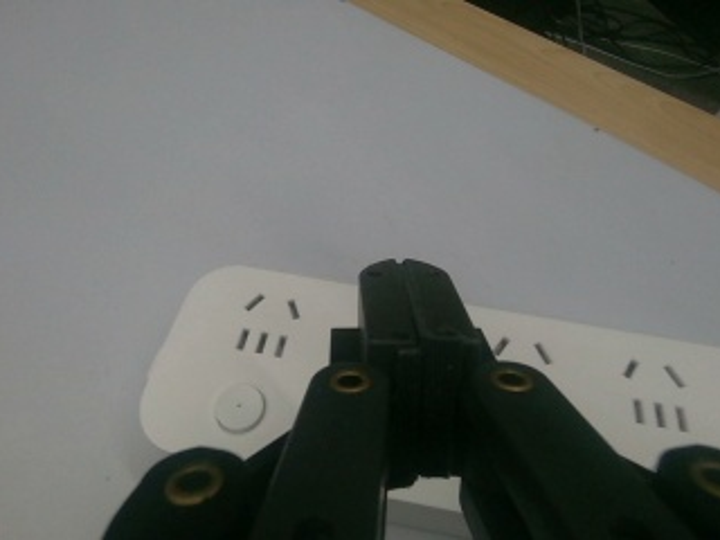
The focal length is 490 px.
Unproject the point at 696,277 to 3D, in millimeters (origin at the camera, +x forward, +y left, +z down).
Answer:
(225, -152, 4)

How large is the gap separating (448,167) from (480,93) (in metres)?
0.07

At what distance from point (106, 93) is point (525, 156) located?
0.790 feet

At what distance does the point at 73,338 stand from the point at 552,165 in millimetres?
242

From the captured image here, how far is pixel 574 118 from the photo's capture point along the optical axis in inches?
11.19

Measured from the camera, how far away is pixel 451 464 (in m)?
0.08

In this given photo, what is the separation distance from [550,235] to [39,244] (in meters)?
0.24

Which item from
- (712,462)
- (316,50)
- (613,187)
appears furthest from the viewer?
(316,50)

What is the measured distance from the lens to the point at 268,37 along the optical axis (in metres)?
0.32

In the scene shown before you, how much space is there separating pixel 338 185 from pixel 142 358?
0.399 ft

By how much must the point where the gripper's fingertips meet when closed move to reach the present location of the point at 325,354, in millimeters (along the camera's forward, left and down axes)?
(45, 17, 21)

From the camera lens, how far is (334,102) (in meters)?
0.28

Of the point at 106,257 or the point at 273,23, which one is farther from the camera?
the point at 273,23

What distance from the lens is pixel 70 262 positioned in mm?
211

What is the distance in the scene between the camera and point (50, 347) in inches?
7.39

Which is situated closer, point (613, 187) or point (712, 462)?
point (712, 462)

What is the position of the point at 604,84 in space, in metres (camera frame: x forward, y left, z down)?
(0.337, -0.167, -0.127)

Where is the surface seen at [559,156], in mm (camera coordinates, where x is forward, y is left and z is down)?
(266, -107, -61)

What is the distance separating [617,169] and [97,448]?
0.892ft

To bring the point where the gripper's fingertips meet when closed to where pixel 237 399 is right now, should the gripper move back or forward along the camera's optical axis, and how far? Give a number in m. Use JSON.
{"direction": "forward", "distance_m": 0.034}

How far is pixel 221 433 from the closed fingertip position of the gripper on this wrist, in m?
0.07

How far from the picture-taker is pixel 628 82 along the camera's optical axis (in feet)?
1.12

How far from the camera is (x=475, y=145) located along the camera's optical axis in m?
0.27

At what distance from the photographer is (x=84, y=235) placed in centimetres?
22.0

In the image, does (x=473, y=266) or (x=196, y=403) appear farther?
(x=473, y=266)

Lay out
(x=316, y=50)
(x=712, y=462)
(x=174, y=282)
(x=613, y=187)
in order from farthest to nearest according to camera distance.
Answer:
(x=316, y=50) > (x=613, y=187) > (x=174, y=282) > (x=712, y=462)

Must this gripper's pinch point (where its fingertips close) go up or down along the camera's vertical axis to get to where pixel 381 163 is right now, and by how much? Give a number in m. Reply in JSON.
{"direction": "up", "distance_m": 0.063}
